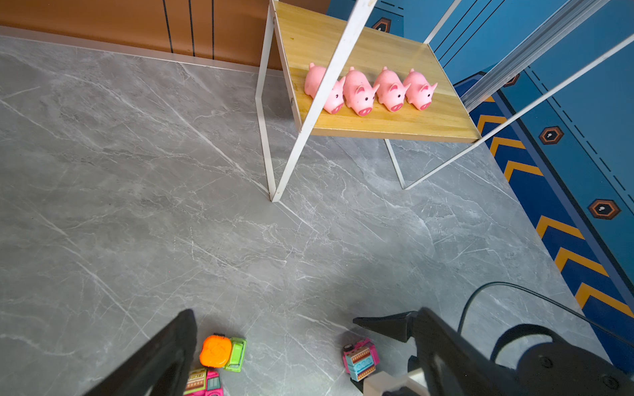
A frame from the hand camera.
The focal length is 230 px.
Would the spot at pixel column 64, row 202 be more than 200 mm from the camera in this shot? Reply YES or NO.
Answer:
YES
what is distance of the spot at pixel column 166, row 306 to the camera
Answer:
About 255 mm
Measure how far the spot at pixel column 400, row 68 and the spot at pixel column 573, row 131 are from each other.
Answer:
About 568 mm
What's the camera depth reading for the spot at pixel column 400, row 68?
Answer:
About 339 mm
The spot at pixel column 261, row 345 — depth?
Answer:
About 277 mm
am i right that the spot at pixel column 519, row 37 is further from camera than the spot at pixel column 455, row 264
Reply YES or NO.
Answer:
YES
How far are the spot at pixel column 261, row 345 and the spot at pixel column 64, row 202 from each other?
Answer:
About 282 mm
